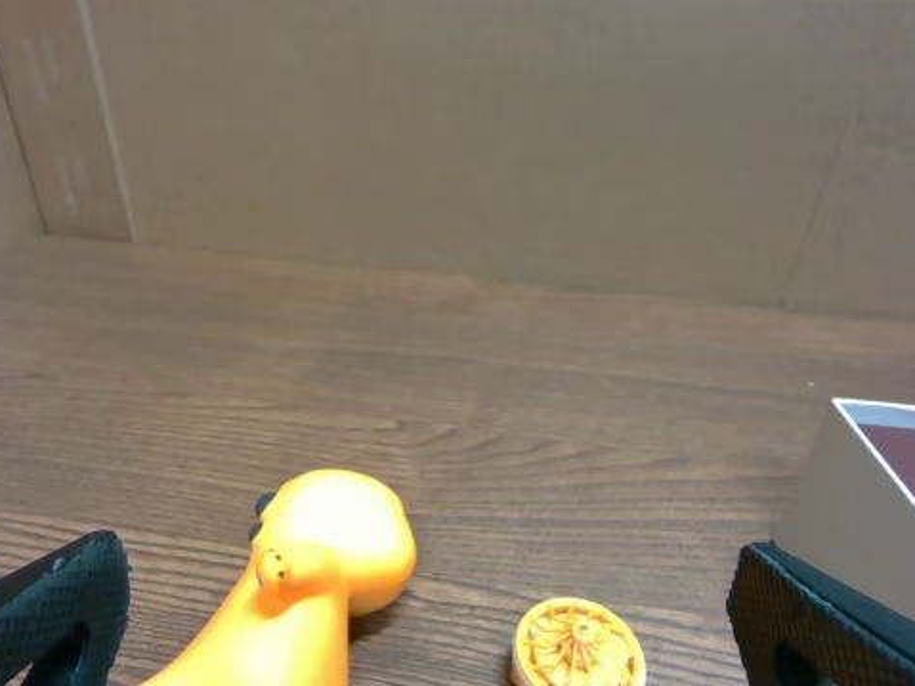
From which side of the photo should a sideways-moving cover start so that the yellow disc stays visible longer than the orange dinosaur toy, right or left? left
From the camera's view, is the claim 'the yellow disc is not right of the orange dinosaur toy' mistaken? yes
